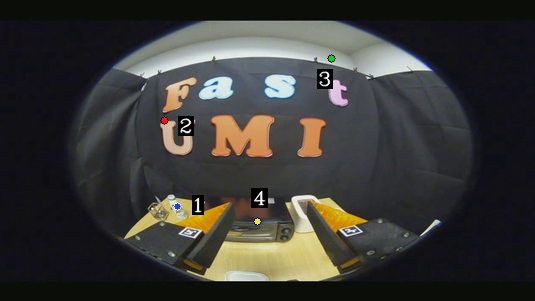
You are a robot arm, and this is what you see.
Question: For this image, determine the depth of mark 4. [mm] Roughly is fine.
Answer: 457

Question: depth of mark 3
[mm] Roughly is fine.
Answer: 959

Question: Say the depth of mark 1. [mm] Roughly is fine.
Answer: 567

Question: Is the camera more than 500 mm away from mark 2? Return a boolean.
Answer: True

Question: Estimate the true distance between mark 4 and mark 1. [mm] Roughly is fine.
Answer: 460

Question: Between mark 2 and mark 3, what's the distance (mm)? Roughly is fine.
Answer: 1603

